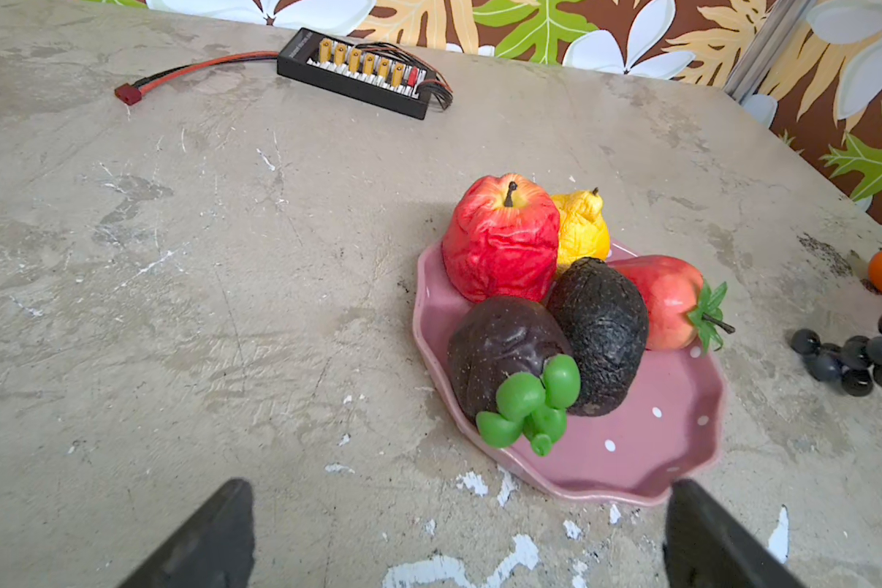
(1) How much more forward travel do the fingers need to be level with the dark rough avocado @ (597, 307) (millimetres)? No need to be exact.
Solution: Something like 150 mm.
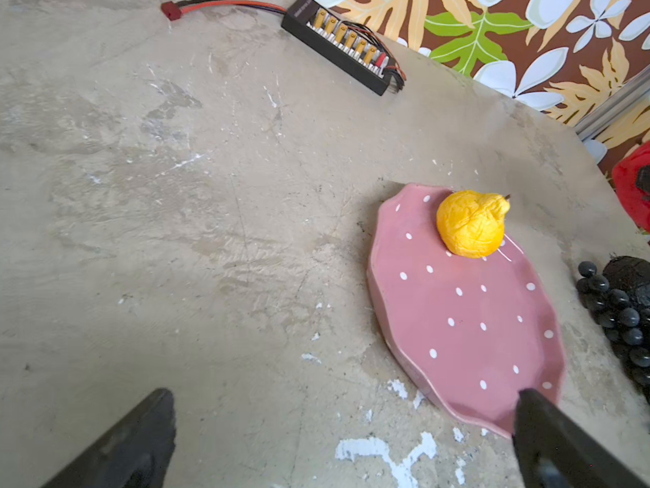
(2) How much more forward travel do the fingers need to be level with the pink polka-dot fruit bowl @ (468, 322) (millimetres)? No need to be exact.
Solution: Something like 149 mm.
